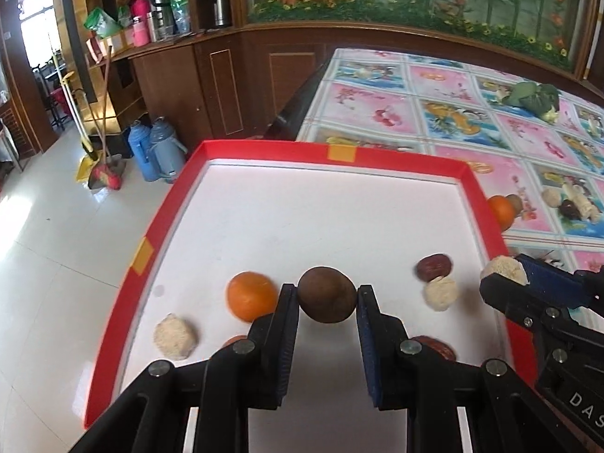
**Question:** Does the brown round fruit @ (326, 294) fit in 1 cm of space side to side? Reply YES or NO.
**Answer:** NO

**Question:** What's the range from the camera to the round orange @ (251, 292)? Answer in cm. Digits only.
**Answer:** 14.9

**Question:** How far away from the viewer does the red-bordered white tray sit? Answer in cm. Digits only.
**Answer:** 22.9

